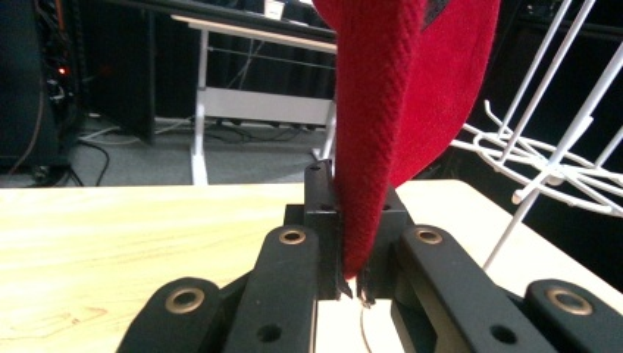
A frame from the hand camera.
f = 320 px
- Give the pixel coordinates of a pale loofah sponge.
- I'd need a view that shows the pale loofah sponge, and this one doesn't.
